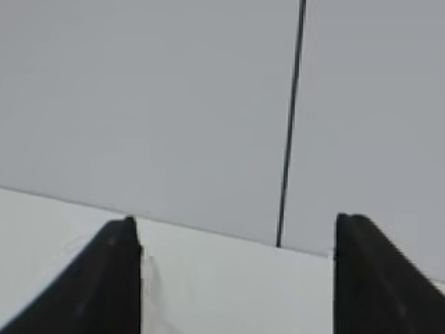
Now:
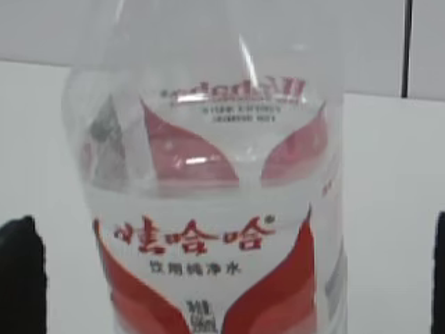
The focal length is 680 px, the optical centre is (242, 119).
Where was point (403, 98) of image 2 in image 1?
[277, 247]
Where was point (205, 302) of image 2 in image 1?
out of view
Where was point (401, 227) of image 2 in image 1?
out of view
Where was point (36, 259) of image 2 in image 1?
on the gripper
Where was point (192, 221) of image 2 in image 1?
out of view
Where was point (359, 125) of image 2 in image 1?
[237, 272]
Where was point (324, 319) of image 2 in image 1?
out of view
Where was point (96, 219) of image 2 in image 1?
out of view
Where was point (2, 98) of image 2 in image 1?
out of view
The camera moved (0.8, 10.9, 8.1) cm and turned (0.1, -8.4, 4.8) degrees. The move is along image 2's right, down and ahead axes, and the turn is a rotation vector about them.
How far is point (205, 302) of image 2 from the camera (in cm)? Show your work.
In image 1: out of view, so can't triangulate
Depth ≈ 15.4 cm
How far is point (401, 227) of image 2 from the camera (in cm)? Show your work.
In image 1: out of view, so can't triangulate
Depth ≈ 34.6 cm
